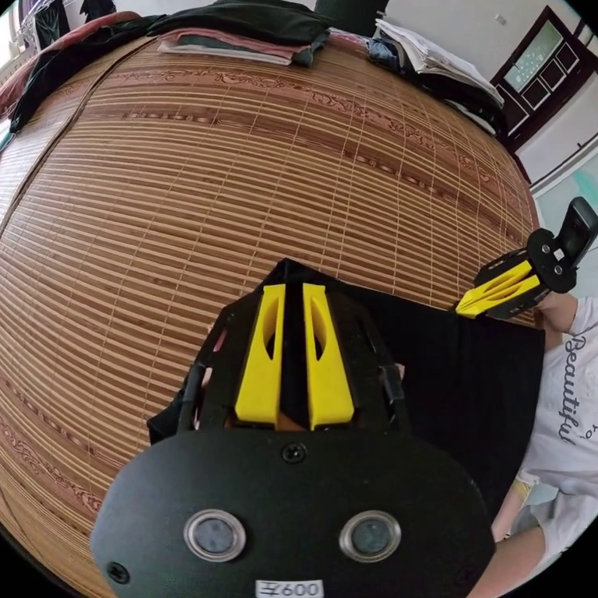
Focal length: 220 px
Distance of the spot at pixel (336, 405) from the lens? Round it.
7 cm.
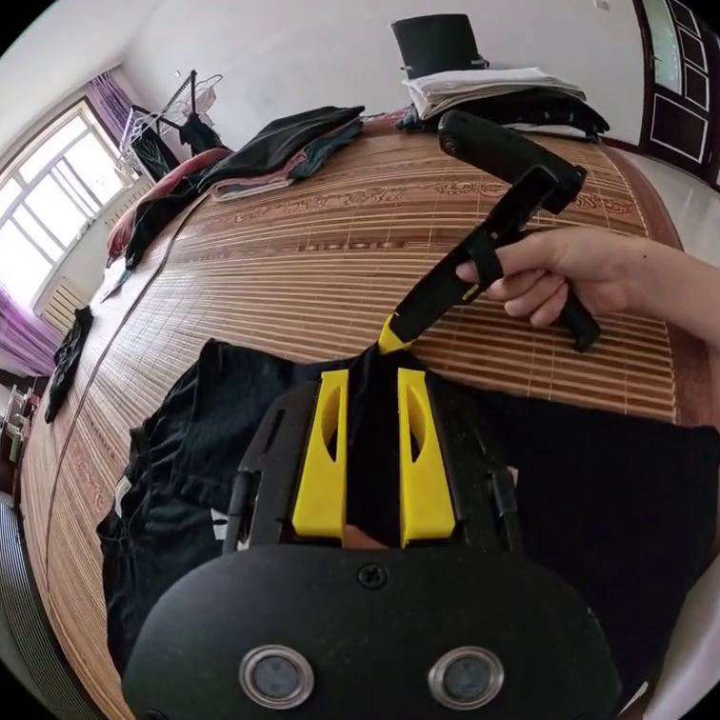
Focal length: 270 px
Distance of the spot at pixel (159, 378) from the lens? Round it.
46 cm.
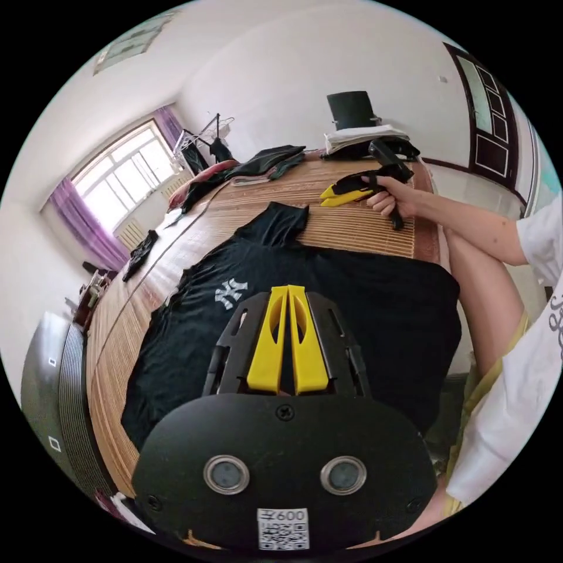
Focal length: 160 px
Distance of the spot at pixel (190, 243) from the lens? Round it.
81 cm.
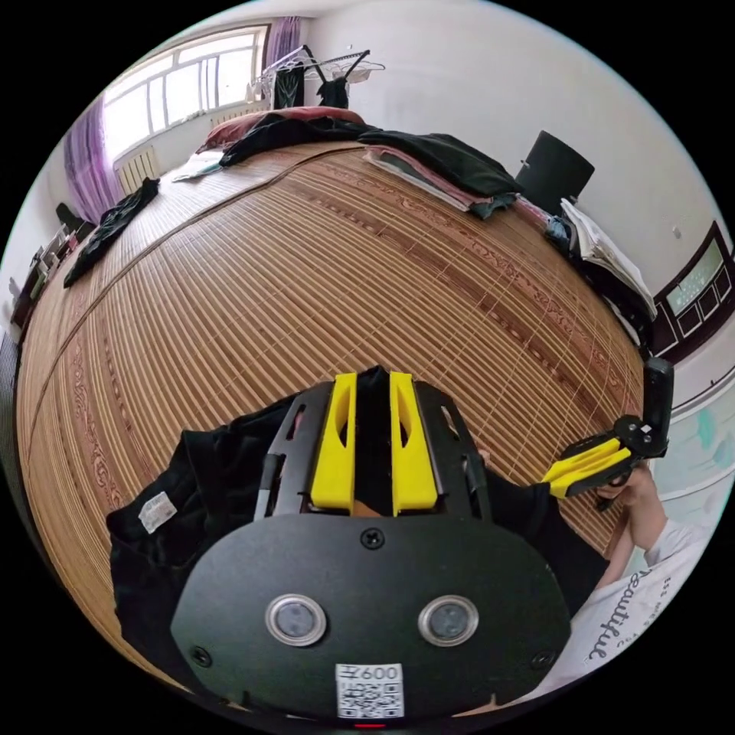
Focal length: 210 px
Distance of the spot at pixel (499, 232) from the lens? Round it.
41 cm.
